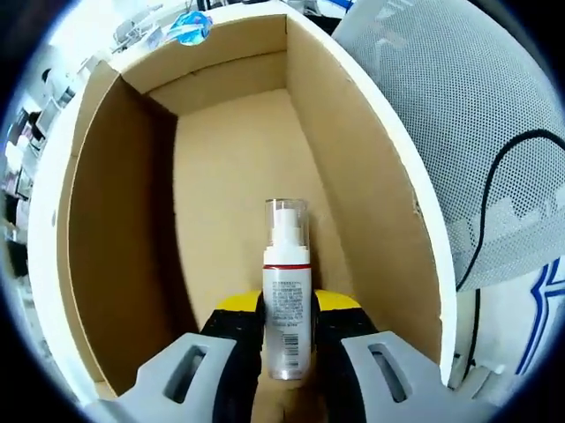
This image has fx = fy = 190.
Looking through the camera, the white spray bottle located at (286, 291) is about 0.10 m away.
Looking through the camera, the point at (213, 181) is about 0.14 m away.
Looking through the camera, the point at (353, 258) is about 0.12 m away.
Looking through the camera, the point at (188, 254) is about 0.13 m away.
Looking through the camera, the point at (214, 109) is about 0.16 m away.
Looking through the camera, the point at (237, 90) is about 0.15 m away.
The point at (276, 110) appears at a camera distance of 0.16 m.
The range from the camera to the point at (260, 98) is 0.17 m.
